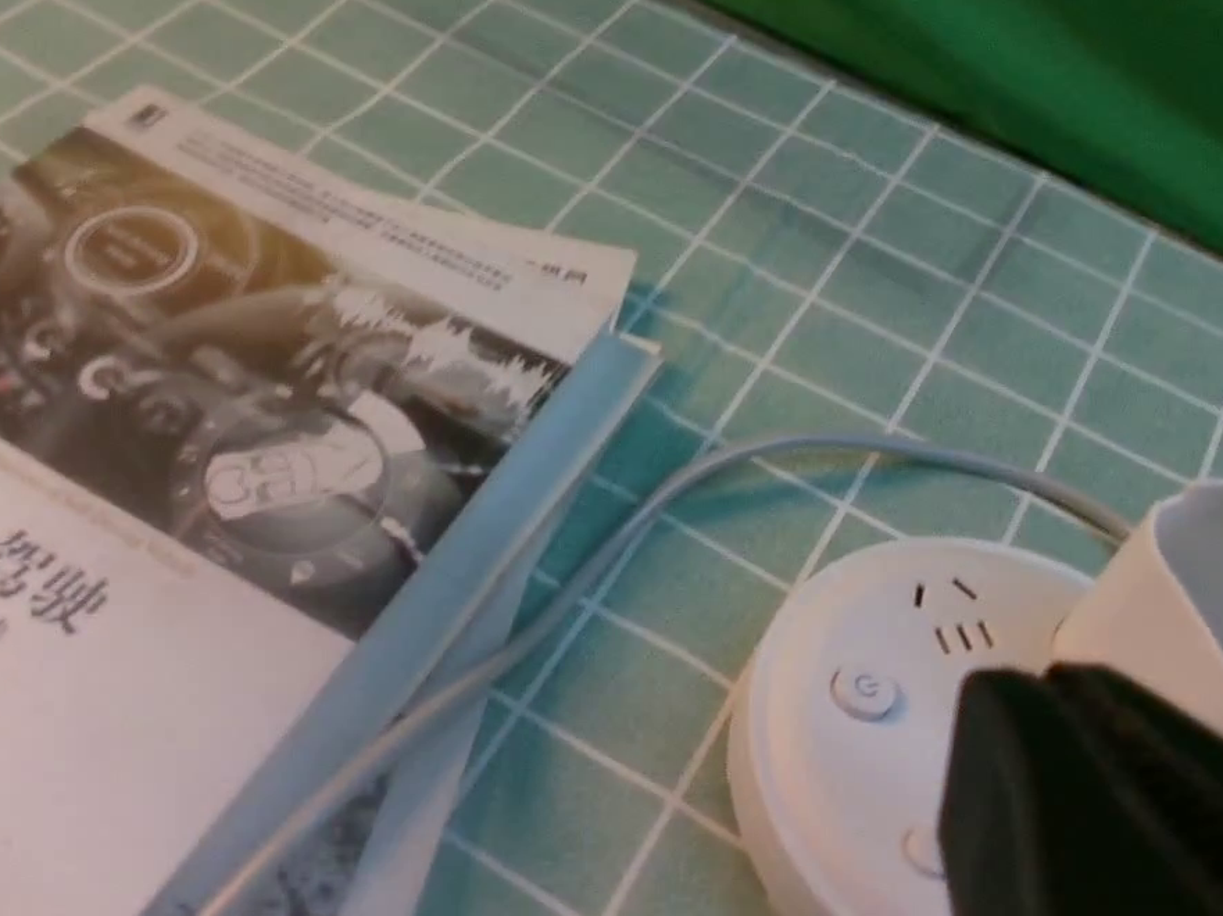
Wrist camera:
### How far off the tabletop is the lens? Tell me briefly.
It's 12.3 inches up.

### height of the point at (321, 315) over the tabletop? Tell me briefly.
Its height is 1.5 inches.

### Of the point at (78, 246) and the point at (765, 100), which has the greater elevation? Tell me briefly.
It's the point at (78, 246).

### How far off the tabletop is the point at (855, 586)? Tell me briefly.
Its height is 1.2 inches.

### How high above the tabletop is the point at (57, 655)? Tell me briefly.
It's 1.5 inches up.

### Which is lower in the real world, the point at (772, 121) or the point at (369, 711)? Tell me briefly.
The point at (772, 121) is lower.

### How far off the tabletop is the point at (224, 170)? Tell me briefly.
It's 1.5 inches up.

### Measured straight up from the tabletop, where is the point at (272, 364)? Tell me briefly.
It's 1.5 inches up.

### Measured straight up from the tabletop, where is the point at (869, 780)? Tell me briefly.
It's 1.3 inches up.

